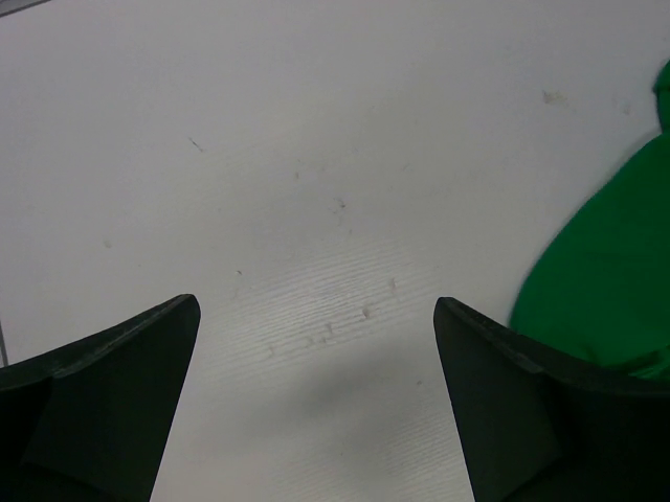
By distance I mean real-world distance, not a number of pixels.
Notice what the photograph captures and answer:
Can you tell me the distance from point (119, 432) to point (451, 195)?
0.280 metres

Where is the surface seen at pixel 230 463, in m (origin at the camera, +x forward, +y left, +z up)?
(0.292, 0.072, -0.149)

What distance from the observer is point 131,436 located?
10.2 cm

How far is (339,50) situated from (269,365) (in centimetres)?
26.7

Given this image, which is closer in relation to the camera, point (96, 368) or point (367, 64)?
point (96, 368)

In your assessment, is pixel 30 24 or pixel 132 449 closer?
pixel 132 449

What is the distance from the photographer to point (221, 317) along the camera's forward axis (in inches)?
12.29

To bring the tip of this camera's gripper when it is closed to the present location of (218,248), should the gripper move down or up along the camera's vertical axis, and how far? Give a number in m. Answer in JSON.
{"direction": "up", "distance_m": 0.024}

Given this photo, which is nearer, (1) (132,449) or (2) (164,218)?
(1) (132,449)

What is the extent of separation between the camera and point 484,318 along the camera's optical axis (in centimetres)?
11.7

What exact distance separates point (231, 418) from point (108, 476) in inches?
8.59

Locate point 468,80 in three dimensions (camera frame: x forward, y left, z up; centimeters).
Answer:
(33.6, -11.4, 14.7)

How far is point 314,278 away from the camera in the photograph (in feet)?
1.027

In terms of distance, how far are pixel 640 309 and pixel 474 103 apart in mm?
198

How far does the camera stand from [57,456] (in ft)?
0.245

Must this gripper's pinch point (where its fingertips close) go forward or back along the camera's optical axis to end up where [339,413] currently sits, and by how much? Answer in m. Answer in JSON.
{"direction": "forward", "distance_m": 0.144}

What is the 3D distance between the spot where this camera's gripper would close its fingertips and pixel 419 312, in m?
0.171

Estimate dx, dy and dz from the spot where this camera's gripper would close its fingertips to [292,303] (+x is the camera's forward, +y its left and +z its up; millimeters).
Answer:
(161, 23, -18)

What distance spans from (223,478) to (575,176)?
34.8 centimetres

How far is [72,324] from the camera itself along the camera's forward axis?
31.9 cm

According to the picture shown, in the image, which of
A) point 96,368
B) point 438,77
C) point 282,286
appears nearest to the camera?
point 96,368

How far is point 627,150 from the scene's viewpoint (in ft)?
1.037

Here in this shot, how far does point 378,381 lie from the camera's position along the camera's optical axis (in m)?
0.296

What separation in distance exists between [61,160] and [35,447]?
1.148 ft

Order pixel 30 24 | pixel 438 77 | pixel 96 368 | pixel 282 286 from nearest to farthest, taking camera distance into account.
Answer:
pixel 96 368
pixel 282 286
pixel 438 77
pixel 30 24

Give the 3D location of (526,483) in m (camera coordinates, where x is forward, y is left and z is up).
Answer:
(0.081, -0.039, -0.046)

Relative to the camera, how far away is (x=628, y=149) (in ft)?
1.037
